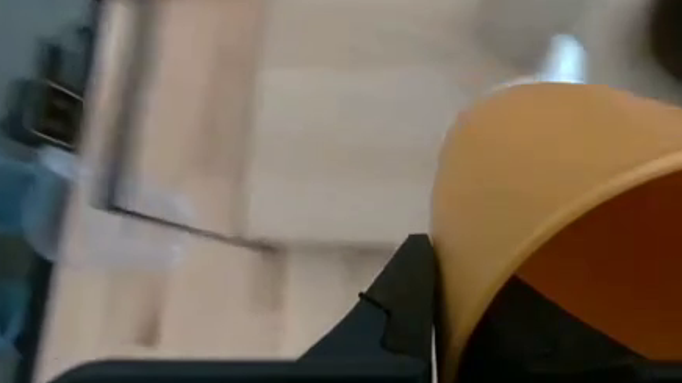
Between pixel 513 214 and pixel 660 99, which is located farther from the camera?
pixel 660 99

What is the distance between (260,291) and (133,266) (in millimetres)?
104

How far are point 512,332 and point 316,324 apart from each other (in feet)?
1.051

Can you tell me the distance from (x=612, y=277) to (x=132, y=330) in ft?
1.182

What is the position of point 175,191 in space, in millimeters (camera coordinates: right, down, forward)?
(-130, 0, 414)

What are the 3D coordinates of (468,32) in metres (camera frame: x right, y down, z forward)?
(0.091, -0.113, 0.348)

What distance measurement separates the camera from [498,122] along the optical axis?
118mm

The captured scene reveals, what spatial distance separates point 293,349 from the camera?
0.372 meters

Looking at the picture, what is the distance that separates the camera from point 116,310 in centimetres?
40.3

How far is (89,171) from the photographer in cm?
43.1

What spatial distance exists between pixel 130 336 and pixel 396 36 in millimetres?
297

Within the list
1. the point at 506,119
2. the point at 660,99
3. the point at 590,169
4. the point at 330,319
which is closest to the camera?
the point at 590,169

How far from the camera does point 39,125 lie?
0.396m

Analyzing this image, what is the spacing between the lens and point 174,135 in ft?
1.396

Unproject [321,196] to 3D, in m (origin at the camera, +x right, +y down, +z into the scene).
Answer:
(-0.012, 0.003, 0.343)

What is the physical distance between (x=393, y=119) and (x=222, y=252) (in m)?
0.166

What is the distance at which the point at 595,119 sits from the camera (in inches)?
3.44

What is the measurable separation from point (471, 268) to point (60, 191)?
1.162ft

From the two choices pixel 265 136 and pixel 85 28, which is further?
pixel 85 28

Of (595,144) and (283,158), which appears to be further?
(283,158)

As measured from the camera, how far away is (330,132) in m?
0.351

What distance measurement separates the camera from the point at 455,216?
3.79 inches

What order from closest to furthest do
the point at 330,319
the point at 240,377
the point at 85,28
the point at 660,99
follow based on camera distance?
1. the point at 240,377
2. the point at 660,99
3. the point at 330,319
4. the point at 85,28
